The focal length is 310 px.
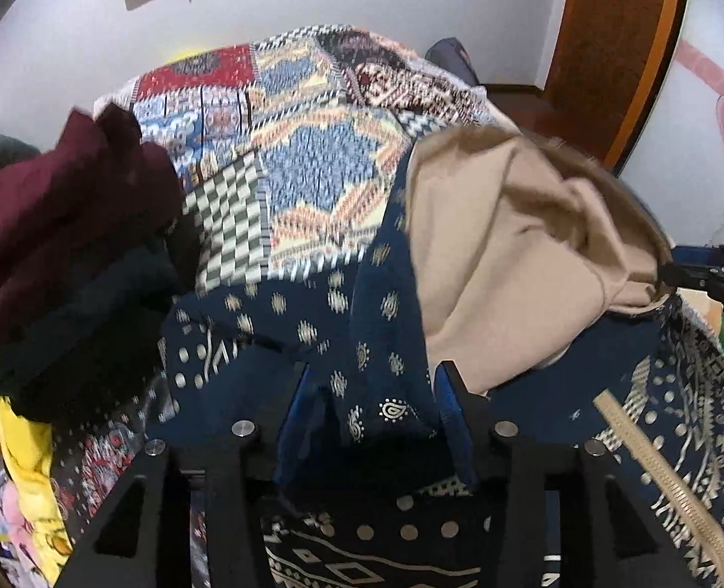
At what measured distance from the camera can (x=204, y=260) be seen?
26.3cm

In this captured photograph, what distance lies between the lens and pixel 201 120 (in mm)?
392

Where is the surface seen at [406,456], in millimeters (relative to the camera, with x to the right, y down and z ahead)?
(20, 74, 127)

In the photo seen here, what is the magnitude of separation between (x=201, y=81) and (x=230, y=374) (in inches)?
21.81

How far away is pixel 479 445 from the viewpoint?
0.229 feet

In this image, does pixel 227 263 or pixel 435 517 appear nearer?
pixel 435 517

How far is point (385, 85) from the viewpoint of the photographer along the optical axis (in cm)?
42.4

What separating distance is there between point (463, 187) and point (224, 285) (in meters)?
0.159

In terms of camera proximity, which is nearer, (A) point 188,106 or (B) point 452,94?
(A) point 188,106

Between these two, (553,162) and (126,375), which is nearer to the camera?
(553,162)

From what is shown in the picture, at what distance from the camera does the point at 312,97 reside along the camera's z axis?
405 millimetres

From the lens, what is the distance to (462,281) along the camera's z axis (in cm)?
14.3

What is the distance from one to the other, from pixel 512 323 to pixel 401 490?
95 mm

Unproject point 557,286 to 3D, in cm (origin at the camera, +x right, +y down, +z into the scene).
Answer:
(10.1, -0.4, 13.8)

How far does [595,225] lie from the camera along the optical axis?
14.9 centimetres

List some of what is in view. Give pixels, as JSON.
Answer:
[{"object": "wooden door", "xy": [617, 43]}, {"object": "large navy garment", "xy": [375, 330]}]

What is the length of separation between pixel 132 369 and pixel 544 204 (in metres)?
0.334

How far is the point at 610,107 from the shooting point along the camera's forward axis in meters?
1.079
